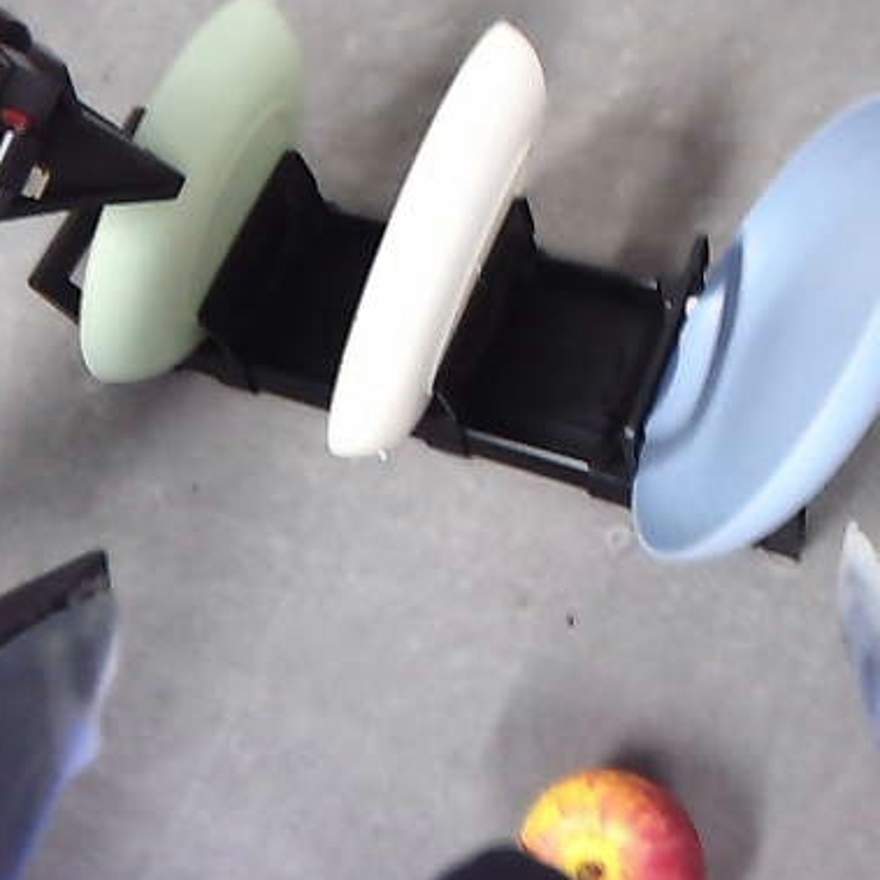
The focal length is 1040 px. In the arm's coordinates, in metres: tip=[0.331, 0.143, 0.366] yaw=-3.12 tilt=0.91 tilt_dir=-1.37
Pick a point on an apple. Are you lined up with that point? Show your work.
Apple: pixel (616, 848)
Going straight down, the gripper lands at: (651, 836)
Offset right in the picture ≈ -0.013 m
Offset up in the picture ≈ -0.004 m
Picture right, in the arm's axes = (cos(yaw), sin(yaw)) = (cos(-3.12), sin(-3.12)) = (-1.000, -0.022)
Picture up, in the arm's axes = (-sin(yaw), cos(yaw)) = (0.022, -1.000)
Move = offset right * picture right + offset up * picture up = -0.013 * (-1.000, -0.022) + (-0.004) * (0.022, -1.000) = (0.013, 0.004) m
Target = tip + move = (0.331, 0.143) + (0.013, 0.004) = (0.344, 0.147) m
Distance to move = sqrt(0.013^2 + 0.004^2) = 0.014 m
Lined up (within 0.02 m)? 0.014 < 0.02, so yes
